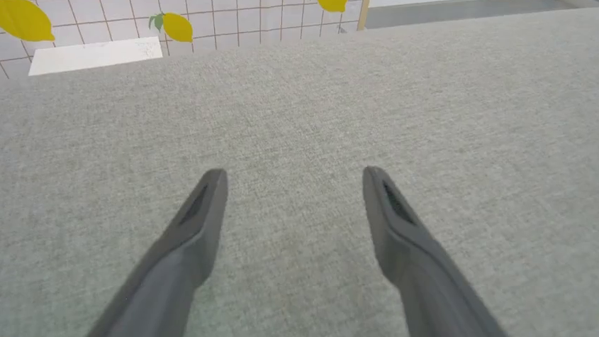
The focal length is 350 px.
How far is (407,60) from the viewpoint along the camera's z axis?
23.5cm

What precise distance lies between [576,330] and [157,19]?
2.220ft

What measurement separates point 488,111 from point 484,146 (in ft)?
0.114

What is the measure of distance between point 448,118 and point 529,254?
0.081 m

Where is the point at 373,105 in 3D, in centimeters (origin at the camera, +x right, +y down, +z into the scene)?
(4.0, -3.5, 19.2)

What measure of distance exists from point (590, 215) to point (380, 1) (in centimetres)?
96.4

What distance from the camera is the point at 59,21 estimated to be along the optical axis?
1.765 feet

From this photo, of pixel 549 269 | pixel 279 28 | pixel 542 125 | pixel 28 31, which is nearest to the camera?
pixel 549 269

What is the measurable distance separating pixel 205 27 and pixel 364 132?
57.4cm

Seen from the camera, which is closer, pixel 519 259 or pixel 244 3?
pixel 519 259

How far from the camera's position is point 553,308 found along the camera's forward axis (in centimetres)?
11.1

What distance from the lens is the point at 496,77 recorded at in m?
0.223

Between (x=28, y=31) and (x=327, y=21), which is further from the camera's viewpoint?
(x=327, y=21)

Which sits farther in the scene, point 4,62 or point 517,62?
point 4,62

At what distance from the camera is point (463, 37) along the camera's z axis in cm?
27.5

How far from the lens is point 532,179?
0.154 meters

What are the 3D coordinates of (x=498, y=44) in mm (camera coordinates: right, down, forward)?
(151, -95, 267)

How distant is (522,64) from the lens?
0.242m

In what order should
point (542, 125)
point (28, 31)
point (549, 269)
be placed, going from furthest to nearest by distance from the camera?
point (28, 31), point (542, 125), point (549, 269)

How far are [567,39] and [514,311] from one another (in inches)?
11.03

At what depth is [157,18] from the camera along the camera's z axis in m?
0.599

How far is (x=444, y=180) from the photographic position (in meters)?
0.148

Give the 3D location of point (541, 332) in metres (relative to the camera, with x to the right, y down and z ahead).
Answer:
(0.071, 0.048, 0.106)
